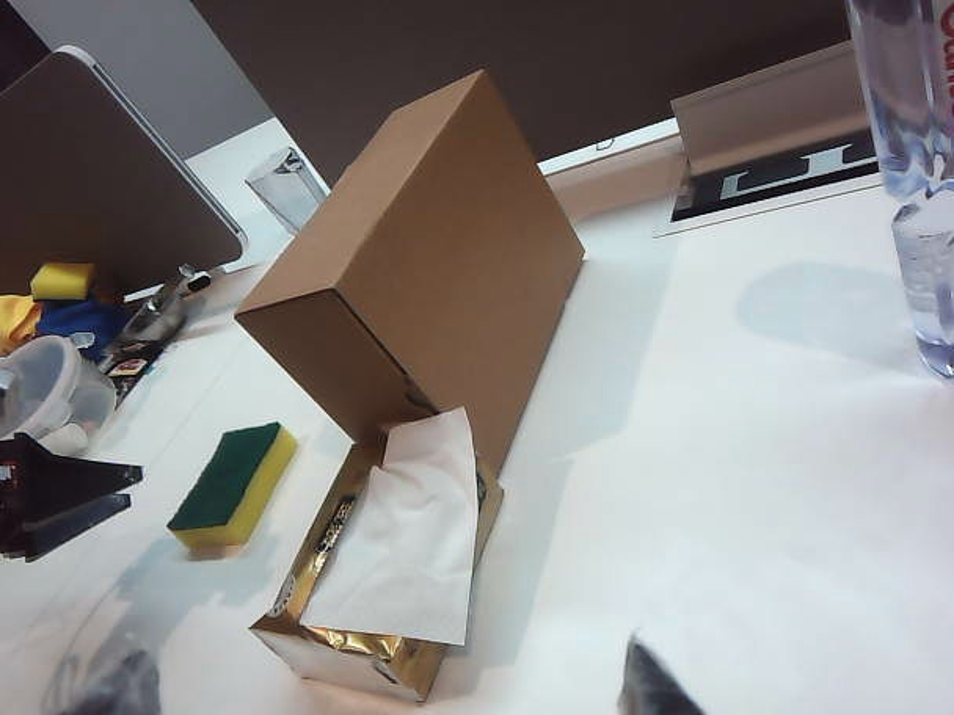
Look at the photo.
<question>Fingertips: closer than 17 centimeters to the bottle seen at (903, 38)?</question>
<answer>No</answer>
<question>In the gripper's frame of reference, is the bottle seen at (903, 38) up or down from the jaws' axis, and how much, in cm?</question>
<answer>up 5.2</answer>
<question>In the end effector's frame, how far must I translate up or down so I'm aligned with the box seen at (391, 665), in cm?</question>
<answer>down 22.4</answer>
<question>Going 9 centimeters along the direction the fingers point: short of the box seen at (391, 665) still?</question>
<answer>Yes</answer>
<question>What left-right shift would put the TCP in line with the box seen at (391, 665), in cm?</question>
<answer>left 2.8</answer>
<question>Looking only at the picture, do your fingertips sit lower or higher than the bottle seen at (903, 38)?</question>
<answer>Lower</answer>
